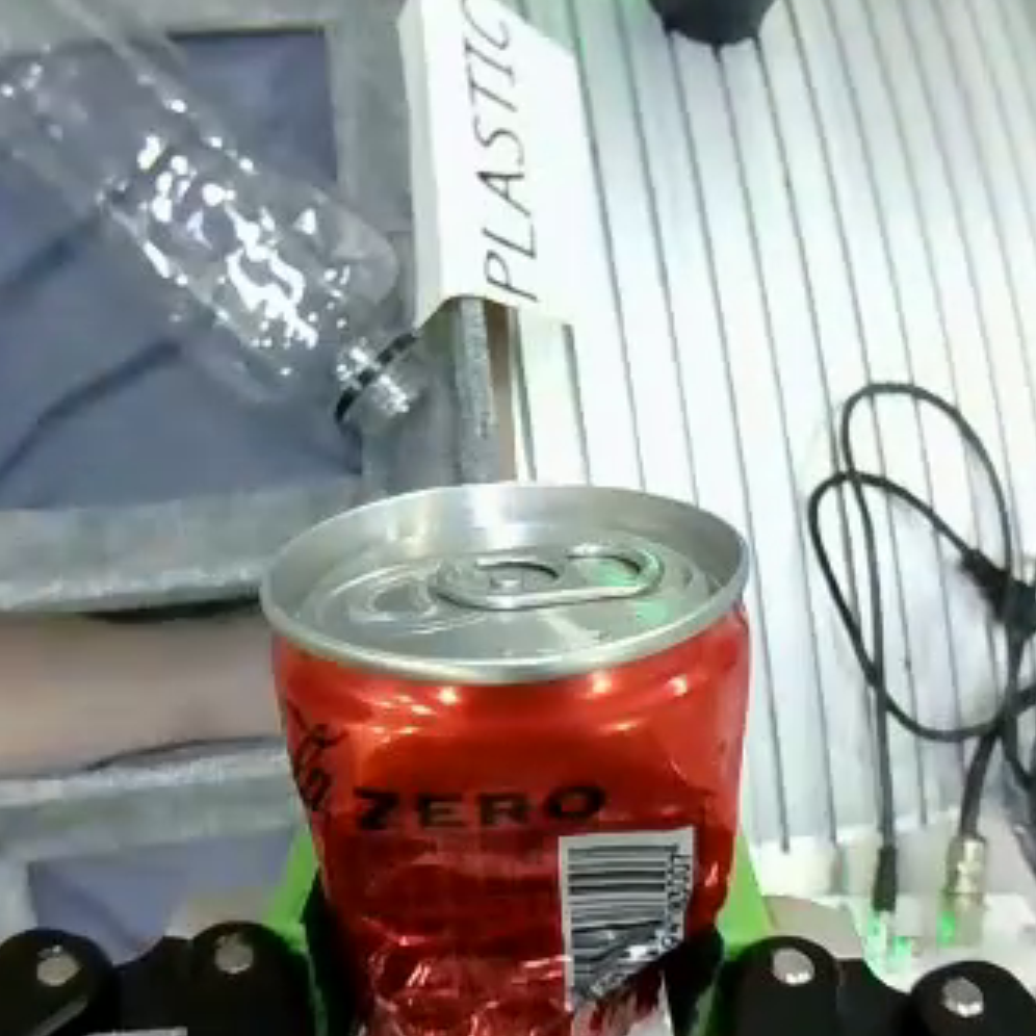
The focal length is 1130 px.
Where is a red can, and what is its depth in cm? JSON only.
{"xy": [510, 659], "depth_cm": 10.2}
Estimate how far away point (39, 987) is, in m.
0.101
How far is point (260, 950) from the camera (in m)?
0.108
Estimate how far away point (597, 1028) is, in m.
0.114
